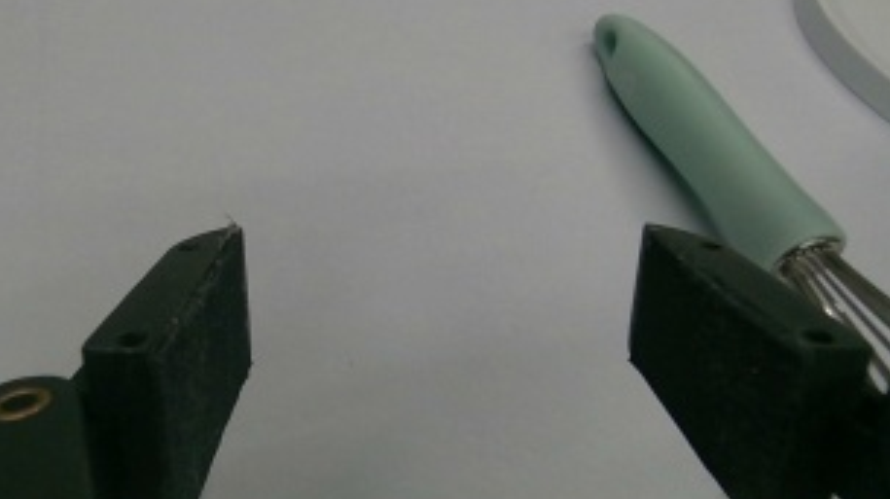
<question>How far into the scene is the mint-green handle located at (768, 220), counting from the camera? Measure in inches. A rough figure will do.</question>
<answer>Roughly 6 in.</answer>
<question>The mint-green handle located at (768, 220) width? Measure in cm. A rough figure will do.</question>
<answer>2 cm</answer>
